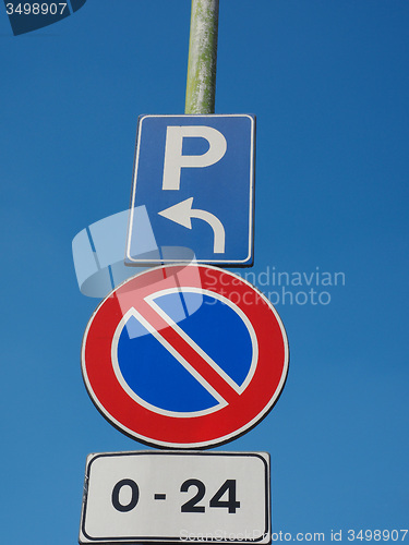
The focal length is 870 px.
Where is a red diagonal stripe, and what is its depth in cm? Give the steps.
Location: (187, 352)
Opposite edges: (137, 302), (235, 400)
Span in pixels = sqrt((235 - 137)**2 + (400 - 302)**2) = 139 px
Physical span ~ 40.0 cm
Depth = focal length * physical span / span in pixels = 870 * 40.0 / 139 = 250.4 cm
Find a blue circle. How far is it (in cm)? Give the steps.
Location: (167, 368)
Opposite edges: (125, 382), (242, 322)
Span in pixels = sqrt((242 - 125)**2 + (382 - 322)**2) = 131 px
Physical span ~ 37.9 cm
Depth = focal length * physical span / span in pixels = 870 * 37.9 / 131 = 251.7 cm
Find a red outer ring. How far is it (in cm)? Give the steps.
Location: (200, 424)
Opposite edges: (82, 367), (287, 356)
Span in pixels = sqrt((287 - 82)**2 + (367 - 356)**2) = 205 px
Physical span ~ 58.3 cm
Depth = focal length * physical span / span in pixels = 870 * 58.3 / 205 = 247.4 cm
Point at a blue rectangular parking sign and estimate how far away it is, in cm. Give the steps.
Location: (194, 190)
Opposite edges: (189, 261), (200, 116)
Span in pixels = sqrt((200 - 189)**2 + (261 - 116)**2) = 145 px
Physical span ~ 50.6 cm
Depth = focal length * physical span / span in pixels = 870 * 50.6 / 145 = 303.6 cm
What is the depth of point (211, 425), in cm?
241.0
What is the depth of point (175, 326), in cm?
258.4
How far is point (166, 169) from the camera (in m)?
3.102
